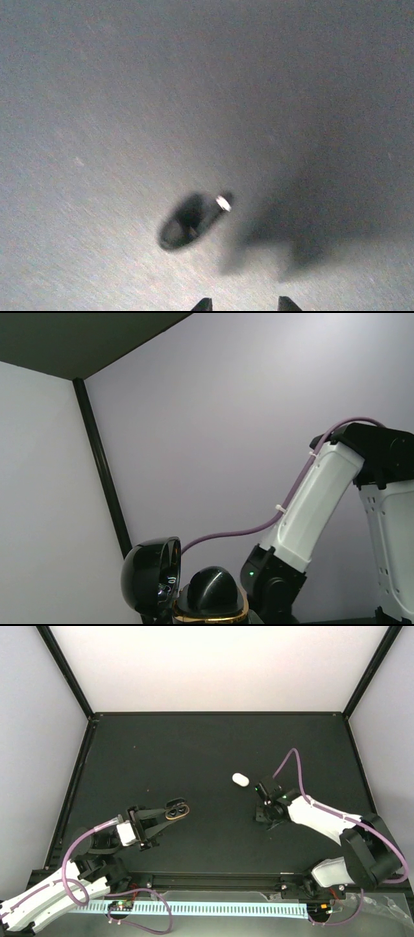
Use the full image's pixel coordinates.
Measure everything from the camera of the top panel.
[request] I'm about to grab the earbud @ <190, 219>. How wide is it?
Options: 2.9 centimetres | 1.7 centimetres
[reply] 1.7 centimetres
